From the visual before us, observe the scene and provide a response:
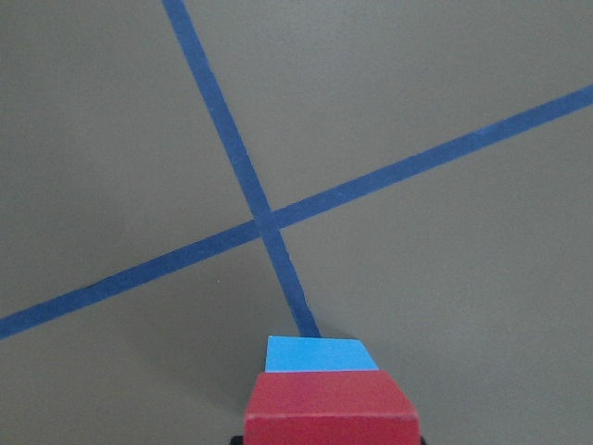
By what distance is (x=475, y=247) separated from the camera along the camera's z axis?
0.23 metres

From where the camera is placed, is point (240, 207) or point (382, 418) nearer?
point (382, 418)

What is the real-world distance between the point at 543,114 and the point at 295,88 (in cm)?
13.4

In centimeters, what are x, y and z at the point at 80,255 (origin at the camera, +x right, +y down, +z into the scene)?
(-11.0, 1.6, 21.9)

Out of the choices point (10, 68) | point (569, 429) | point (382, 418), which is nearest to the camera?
point (382, 418)

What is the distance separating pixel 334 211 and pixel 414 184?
45 mm

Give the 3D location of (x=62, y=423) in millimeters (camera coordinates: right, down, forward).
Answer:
(-121, 103, 221)

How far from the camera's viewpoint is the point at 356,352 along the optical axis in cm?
20.0

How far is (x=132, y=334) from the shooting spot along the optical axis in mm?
222

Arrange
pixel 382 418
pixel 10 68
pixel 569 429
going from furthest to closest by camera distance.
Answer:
pixel 569 429, pixel 10 68, pixel 382 418

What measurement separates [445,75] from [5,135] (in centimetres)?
22.7

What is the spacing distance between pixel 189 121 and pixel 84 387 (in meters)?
0.15

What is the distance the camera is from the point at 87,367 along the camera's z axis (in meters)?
0.22

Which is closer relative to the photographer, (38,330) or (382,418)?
(382,418)

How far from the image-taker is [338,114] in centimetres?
22.4

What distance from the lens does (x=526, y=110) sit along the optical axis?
230 millimetres

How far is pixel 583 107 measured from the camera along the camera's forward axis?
9.13 inches

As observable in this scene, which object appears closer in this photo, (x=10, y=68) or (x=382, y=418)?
(x=382, y=418)

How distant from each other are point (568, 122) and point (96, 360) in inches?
11.00

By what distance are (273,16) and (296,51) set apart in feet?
0.07

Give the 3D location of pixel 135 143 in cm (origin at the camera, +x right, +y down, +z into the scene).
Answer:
(-8.2, -4.1, 21.8)

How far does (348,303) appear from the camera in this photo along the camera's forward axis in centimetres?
22.8

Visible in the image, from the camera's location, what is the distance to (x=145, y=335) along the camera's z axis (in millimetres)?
222
